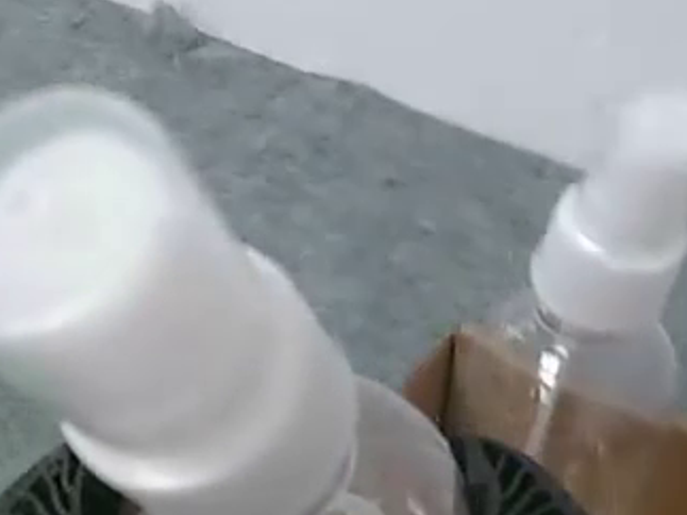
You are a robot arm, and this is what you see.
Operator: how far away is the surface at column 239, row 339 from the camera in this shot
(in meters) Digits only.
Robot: 0.078
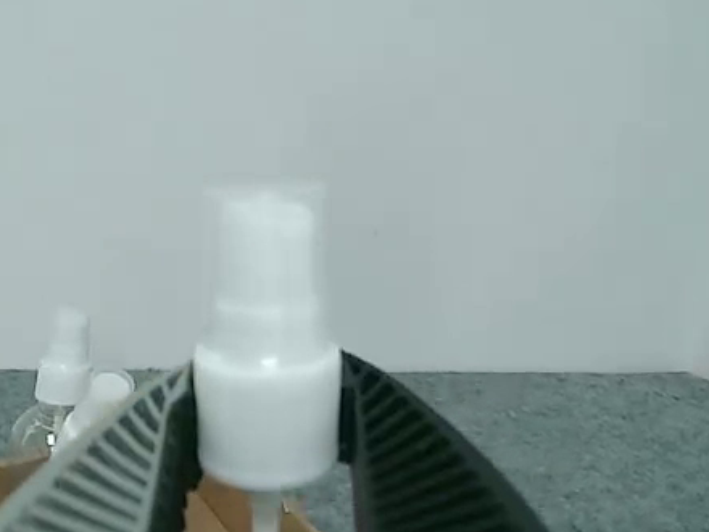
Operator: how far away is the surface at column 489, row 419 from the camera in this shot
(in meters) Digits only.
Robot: 0.613
